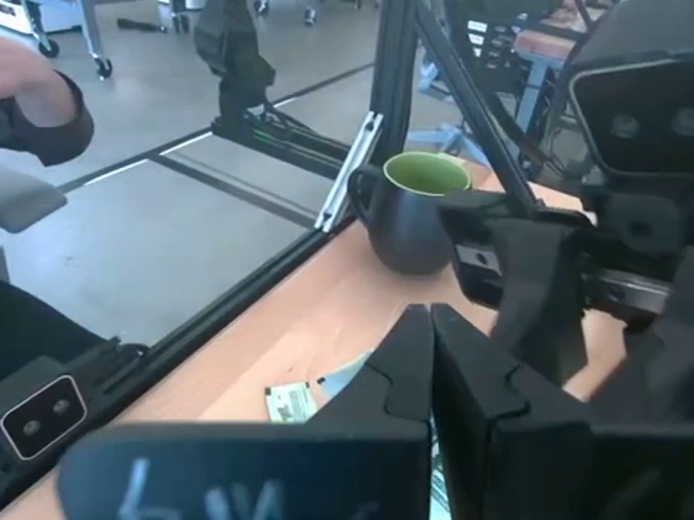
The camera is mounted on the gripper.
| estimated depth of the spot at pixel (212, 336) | 0.416 m |
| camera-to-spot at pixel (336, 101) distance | 3.045 m |
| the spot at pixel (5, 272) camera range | 0.941 m |
